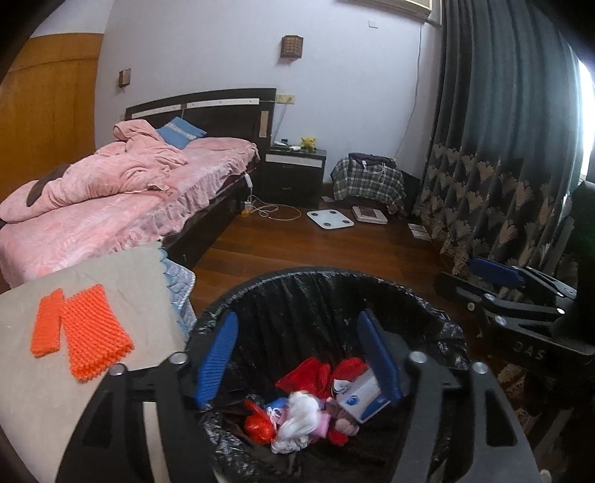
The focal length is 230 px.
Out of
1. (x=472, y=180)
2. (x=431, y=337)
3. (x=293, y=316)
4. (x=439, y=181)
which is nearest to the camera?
(x=431, y=337)

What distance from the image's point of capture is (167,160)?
1.048 metres

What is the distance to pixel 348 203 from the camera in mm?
1948

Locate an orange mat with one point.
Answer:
(86,331)

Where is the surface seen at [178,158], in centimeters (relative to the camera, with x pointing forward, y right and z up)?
(113.4, -70.7, 55.8)

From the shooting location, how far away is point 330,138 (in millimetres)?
1887

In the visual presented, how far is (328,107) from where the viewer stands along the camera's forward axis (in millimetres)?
1744

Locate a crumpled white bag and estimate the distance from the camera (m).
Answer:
[298,420], 0.253 m

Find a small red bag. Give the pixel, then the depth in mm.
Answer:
[260, 425], 247 mm

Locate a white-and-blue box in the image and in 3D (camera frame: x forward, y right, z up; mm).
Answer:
(361, 398), at (262, 88, -202)

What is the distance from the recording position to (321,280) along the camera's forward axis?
0.357m

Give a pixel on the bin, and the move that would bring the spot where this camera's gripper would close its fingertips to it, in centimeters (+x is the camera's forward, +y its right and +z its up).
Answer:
[335,297], offset (23.0, 6.1, -3.7)

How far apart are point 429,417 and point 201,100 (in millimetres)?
2524

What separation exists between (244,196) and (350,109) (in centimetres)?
124.3

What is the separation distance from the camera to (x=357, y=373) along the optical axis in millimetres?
323

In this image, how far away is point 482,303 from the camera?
10.0 cm

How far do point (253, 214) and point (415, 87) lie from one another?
192.9 cm

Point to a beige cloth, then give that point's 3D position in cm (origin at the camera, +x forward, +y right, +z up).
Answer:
(123, 282), at (30.1, -29.6, -5.1)

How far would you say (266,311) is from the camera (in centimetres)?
32.4

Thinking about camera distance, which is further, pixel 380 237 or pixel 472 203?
pixel 380 237

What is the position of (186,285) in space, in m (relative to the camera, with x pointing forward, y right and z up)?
(0.492, -0.264, -0.076)

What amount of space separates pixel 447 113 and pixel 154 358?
6.869 feet

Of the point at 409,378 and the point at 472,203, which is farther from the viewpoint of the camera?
the point at 472,203
